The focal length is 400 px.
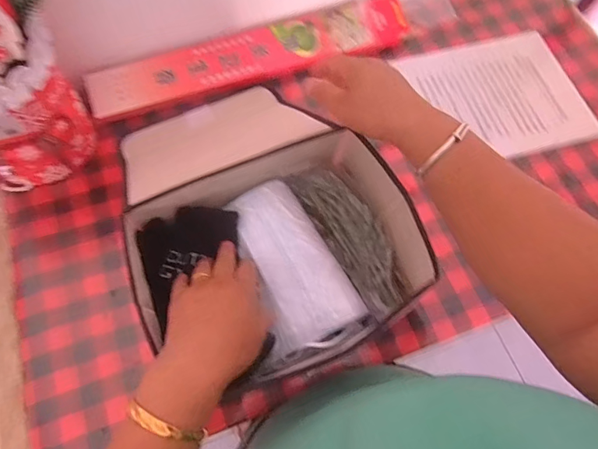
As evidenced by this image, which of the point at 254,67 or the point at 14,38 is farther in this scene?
the point at 254,67

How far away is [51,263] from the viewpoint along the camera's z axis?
490mm

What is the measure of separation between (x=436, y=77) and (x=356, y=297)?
418 millimetres

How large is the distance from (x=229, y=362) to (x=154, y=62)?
1.512ft

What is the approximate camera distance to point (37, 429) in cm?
42.9

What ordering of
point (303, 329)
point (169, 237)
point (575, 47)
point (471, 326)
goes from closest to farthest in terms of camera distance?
point (303, 329)
point (169, 237)
point (471, 326)
point (575, 47)

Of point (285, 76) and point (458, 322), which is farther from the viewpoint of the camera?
point (285, 76)

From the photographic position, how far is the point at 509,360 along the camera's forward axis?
506 millimetres

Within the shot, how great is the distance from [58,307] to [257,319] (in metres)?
0.283

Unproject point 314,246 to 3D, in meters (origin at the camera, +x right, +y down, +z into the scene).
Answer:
(0.014, 0.022, 0.416)

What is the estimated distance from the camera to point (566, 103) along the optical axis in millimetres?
640

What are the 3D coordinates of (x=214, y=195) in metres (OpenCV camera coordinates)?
(-0.095, -0.032, 0.437)

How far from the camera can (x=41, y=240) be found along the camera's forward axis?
1.636ft

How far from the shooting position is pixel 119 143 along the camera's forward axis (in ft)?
1.820

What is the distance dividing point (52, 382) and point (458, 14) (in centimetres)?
81.3

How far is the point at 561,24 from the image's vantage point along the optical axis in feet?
2.288

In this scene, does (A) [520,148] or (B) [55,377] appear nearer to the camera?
(B) [55,377]

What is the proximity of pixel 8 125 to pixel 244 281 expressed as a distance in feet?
0.996

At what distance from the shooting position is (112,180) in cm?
53.7

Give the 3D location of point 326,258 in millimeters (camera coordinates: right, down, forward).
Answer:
(27, 34, 416)

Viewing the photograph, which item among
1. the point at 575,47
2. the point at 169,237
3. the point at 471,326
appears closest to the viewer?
the point at 169,237

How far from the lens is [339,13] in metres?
0.629

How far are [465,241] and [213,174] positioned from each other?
0.874 ft
